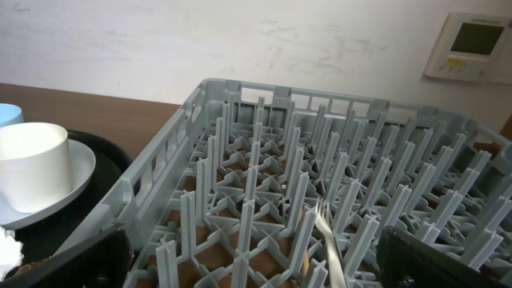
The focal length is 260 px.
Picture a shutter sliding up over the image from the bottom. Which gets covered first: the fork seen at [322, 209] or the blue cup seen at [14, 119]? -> the fork
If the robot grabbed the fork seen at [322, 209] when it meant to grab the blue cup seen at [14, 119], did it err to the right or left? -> right
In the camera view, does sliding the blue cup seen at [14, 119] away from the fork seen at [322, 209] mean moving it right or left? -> left
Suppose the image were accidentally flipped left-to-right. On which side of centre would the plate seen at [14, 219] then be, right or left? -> right
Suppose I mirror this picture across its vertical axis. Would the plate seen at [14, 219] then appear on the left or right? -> right
